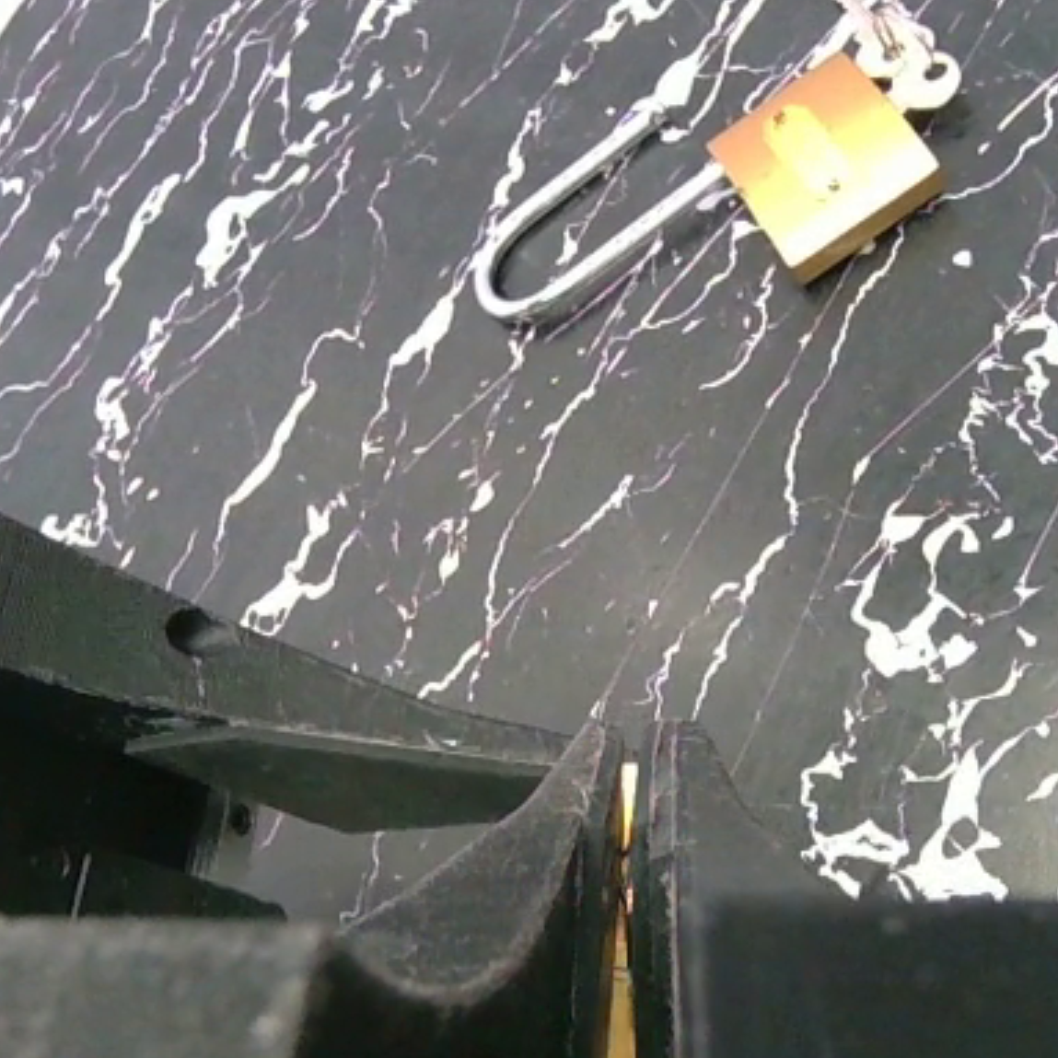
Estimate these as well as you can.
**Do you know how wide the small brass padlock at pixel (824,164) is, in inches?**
1.8 inches.

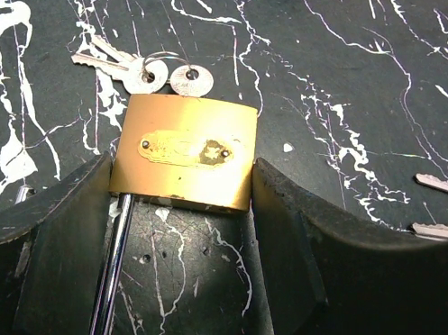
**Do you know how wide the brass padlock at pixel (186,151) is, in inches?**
2.2 inches.

